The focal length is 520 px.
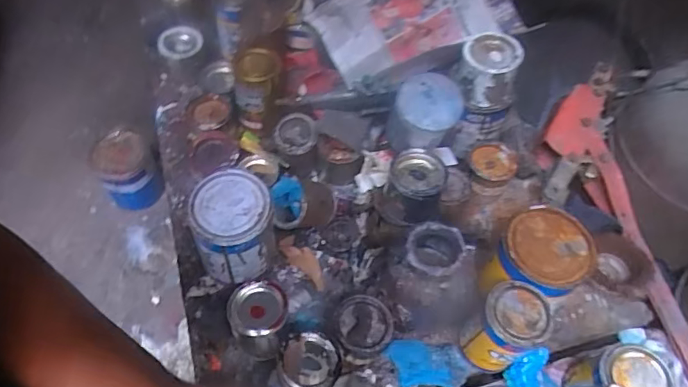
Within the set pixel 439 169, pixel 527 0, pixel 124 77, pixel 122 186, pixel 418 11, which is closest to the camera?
pixel 439 169

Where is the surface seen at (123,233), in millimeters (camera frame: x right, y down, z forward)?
(-648, 118, 1481)

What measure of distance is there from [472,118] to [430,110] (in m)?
0.129

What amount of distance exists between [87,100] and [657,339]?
166.9 cm

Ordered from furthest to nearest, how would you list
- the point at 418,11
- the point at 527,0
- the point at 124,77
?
the point at 124,77
the point at 527,0
the point at 418,11

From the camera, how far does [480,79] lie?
673 millimetres

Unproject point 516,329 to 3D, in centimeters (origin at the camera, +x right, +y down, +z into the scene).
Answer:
(18.1, 14.3, 56.5)

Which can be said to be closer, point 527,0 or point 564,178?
point 564,178

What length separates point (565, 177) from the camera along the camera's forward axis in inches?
29.46

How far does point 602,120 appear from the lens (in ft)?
2.552

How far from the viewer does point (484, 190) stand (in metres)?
0.763

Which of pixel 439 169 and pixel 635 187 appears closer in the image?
pixel 439 169

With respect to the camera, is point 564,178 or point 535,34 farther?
point 535,34

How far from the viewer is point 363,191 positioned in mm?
747

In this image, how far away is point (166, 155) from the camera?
805 millimetres

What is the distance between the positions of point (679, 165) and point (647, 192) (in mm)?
67

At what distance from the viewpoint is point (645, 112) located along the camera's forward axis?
2.436ft

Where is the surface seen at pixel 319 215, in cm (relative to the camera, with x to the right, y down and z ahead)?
(-3.6, 3.0, 72.0)

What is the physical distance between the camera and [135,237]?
4.817 feet

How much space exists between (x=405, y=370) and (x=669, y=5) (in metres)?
0.843

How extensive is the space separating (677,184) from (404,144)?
378mm

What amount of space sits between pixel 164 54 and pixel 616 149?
0.726 m

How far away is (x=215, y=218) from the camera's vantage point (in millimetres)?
611
